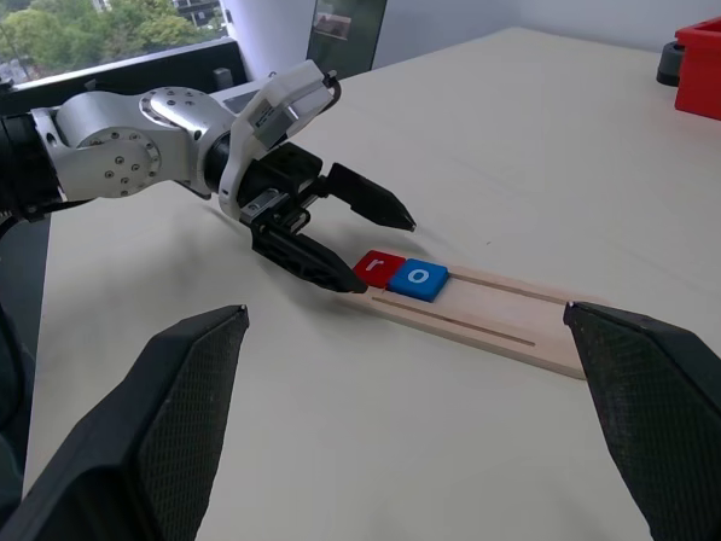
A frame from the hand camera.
Query: How far does the camera sit from the spot at pixel 53,252?
Result: 43.7 cm
Query: Straight-line distance, the spot at pixel 661,343 to the spot at pixel 267,220?
Result: 24.7 cm
Query: Hey, which is nearer the camera, the spot at pixel 655,440 or the spot at pixel 267,220?
Result: The spot at pixel 655,440
Query: how far past the spot at pixel 631,316 is the spot at pixel 164,285, depth-wise
Result: 29.0 cm
Query: Estimate depth: the spot at pixel 661,343.
Result: 7.2 cm
